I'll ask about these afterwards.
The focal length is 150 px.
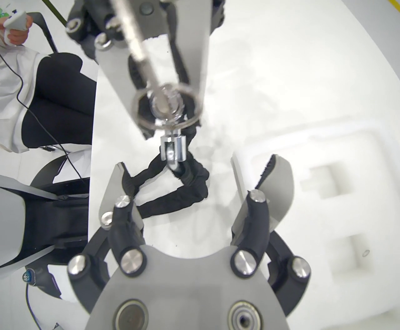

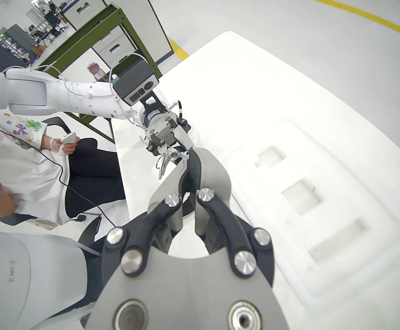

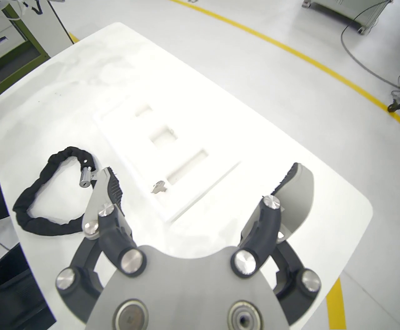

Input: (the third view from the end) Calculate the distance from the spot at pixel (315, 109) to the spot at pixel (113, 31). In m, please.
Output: 0.288
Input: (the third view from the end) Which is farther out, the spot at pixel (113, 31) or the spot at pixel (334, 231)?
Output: spot at pixel (334, 231)
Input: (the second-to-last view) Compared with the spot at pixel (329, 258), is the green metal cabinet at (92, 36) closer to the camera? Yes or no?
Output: no
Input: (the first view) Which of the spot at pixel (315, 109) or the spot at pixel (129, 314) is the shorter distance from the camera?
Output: spot at pixel (129, 314)
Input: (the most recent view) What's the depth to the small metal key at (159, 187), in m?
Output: 0.264
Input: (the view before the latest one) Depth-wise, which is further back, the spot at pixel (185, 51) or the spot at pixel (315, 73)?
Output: spot at pixel (185, 51)
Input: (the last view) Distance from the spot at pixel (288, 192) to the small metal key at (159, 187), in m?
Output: 0.217
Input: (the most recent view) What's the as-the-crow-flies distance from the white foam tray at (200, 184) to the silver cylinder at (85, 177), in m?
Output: 0.225
